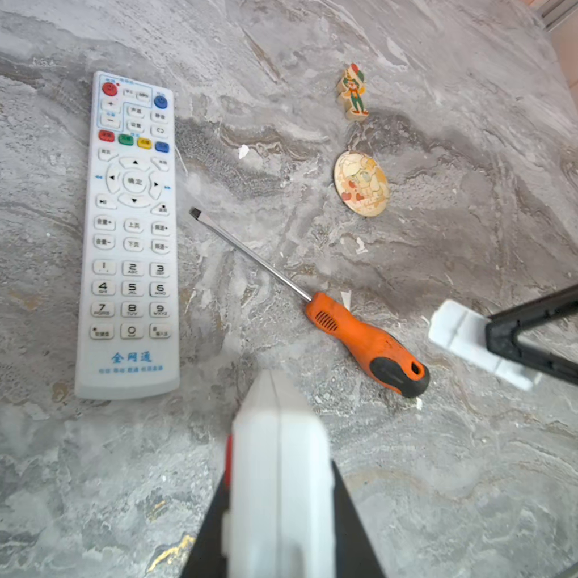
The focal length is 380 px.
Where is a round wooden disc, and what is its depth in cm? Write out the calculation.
Location: (358, 174)
Endpoints: (342, 154), (381, 212)
Size in pixels = √((381 - 342)² + (212 - 154)²) = 70 px
Actual size ≈ 5.7 cm
Distance from the camera = focal length × actual size / size in pixels = 380 × 5.7 / 70 = 30.9 cm
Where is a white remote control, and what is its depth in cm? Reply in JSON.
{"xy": [127, 333], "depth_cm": 19.2}
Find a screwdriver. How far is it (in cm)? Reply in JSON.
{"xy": [388, 363], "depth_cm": 26.0}
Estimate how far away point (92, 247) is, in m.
0.20
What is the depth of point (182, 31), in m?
0.29
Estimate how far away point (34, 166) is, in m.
0.22
